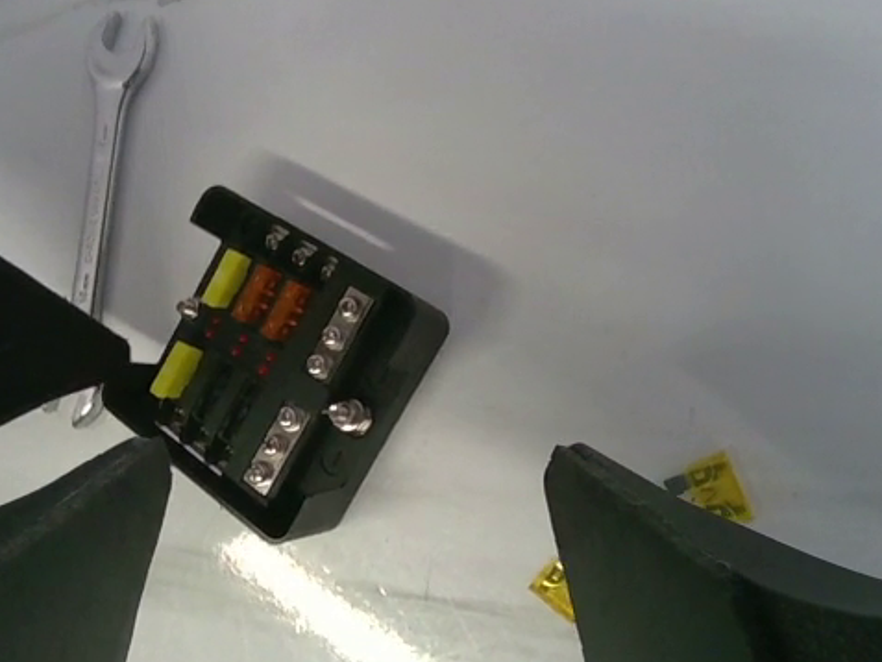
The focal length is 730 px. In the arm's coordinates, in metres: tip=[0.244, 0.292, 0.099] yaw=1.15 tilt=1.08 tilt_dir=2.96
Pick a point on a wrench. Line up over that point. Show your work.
Wrench: pixel (117, 69)
Spot straight below the gripper: (468, 464)
Offset right in the picture: about -0.143 m
Offset up in the picture: about 0.164 m
Picture right, in the arm's axes = (cos(yaw), sin(yaw)) = (cos(1.15), sin(1.15)) = (0.408, 0.913)
Picture up, in the arm's axes = (-sin(yaw), cos(yaw)) = (-0.913, 0.408)
Move = offset right * picture right + offset up * picture up = -0.143 * (0.408, 0.913) + 0.164 * (-0.913, 0.408) = (-0.208, -0.064) m
Goal = tip + move = (0.244, 0.292) + (-0.208, -0.064) = (0.036, 0.228) m
Distance to move = sqrt((-0.208)^2 + (-0.064)^2) = 0.218 m
Lined up before the move (within 0.02 m)? 0.218 >= 0.02, so no
